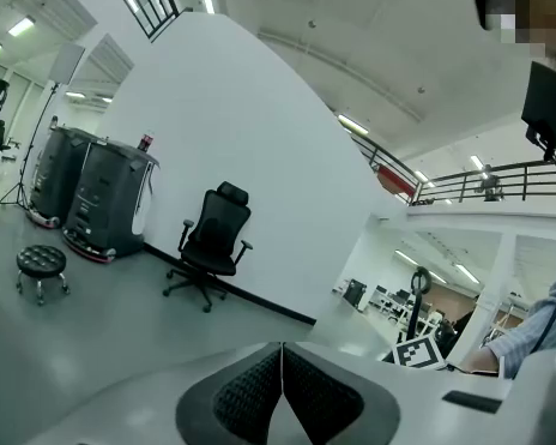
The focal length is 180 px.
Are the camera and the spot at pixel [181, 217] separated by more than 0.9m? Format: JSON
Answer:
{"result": true}
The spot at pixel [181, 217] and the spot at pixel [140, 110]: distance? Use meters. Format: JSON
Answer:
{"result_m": 1.56}
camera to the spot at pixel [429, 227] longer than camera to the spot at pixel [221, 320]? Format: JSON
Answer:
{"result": true}
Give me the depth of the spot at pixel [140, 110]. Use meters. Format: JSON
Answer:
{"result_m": 1.89}
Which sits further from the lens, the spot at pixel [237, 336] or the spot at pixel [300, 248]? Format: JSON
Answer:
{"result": "spot at pixel [300, 248]"}
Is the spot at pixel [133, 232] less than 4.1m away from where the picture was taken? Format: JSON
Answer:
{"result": true}
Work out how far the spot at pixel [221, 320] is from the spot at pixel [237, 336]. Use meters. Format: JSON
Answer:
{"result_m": 0.23}
